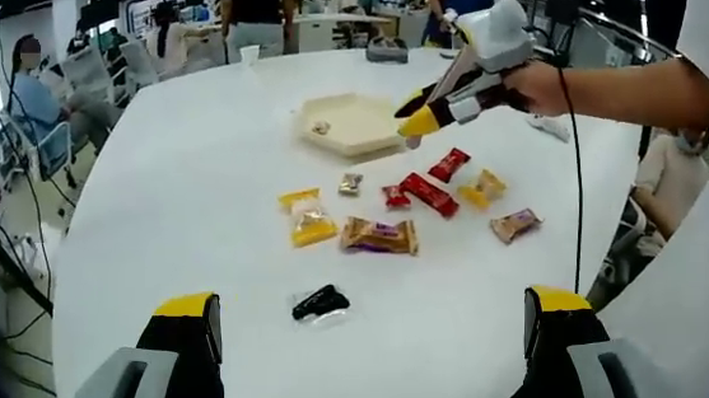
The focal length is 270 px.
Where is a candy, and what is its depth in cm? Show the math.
Location: (441, 200)
Edges: (406, 178), (456, 212)
Size in the image = sqrt((456 - 406)^2 + (212 - 178)^2) = 60 px
Actual size: about 8.3 cm
Depth = focal length * actual size / size in the image = 270 * 8.3 / 60 = 37.4 cm
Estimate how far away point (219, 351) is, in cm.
7.4
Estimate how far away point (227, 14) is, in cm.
138.2
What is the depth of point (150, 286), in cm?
20.4
